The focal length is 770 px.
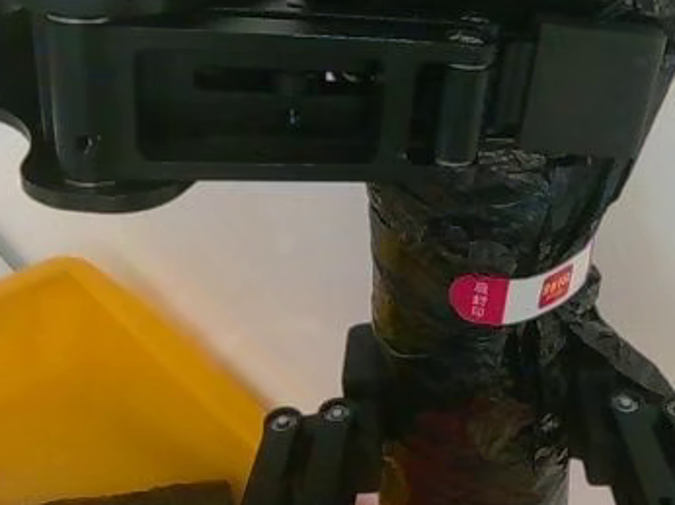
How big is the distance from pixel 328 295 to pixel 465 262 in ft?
0.559

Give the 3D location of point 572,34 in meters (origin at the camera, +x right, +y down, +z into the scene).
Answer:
(0.034, -0.032, 0.106)

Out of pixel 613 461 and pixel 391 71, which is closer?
pixel 391 71

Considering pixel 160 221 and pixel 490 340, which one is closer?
pixel 490 340

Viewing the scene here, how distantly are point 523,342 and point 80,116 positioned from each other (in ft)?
0.286

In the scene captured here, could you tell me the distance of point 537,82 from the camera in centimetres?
11.1

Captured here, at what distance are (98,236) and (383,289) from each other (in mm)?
289

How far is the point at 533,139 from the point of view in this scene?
117mm

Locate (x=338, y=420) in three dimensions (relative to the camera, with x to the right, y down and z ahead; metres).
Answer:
(0.001, 0.031, 0.149)

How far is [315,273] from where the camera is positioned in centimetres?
30.4

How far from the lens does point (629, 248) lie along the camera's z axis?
211mm

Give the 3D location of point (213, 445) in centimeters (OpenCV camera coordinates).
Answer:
(-5.1, 8.1, 34.2)

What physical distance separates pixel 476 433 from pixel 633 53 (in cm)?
8.1

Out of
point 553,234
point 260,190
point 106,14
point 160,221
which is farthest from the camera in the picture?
point 160,221

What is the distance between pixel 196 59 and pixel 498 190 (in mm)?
53

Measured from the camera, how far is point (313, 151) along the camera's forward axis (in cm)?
11.3

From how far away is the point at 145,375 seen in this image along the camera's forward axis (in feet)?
1.180

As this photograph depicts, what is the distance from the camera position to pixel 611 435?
0.138 metres

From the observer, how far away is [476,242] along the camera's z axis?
0.133 m

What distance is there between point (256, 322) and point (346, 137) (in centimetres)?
23.4

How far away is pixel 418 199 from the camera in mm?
130

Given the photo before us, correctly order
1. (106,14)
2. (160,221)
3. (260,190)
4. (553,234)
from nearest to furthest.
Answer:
(106,14)
(553,234)
(260,190)
(160,221)

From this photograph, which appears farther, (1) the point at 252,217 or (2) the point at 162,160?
(1) the point at 252,217
